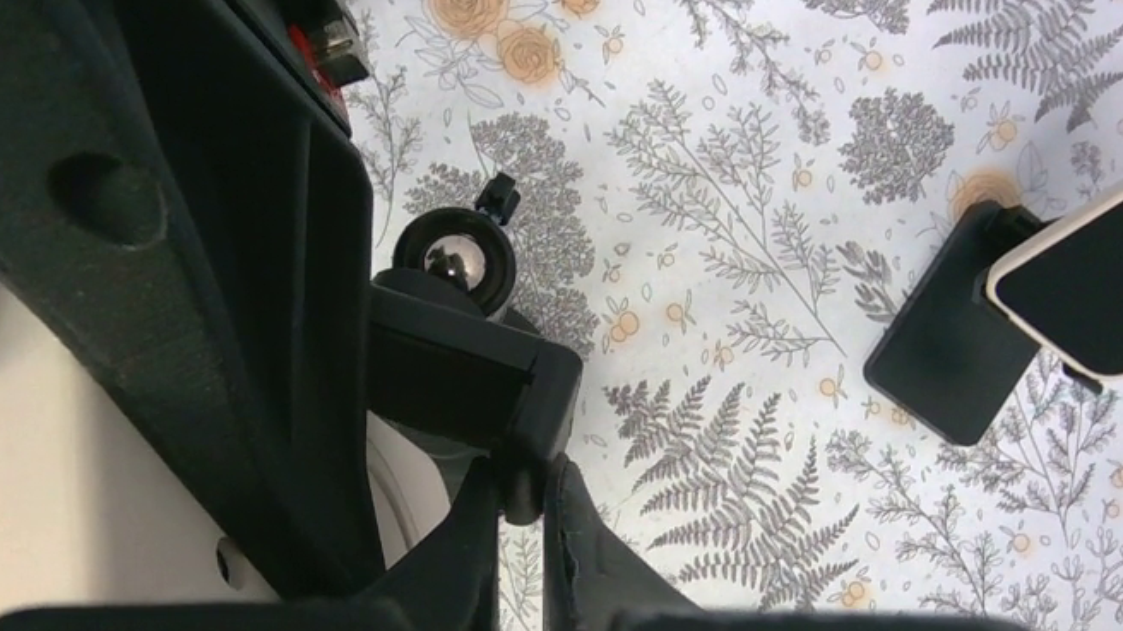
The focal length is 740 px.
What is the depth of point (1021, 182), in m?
0.387
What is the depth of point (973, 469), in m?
0.385
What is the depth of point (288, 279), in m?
0.100
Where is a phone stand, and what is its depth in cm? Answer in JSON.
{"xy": [949, 359], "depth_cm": 37.7}
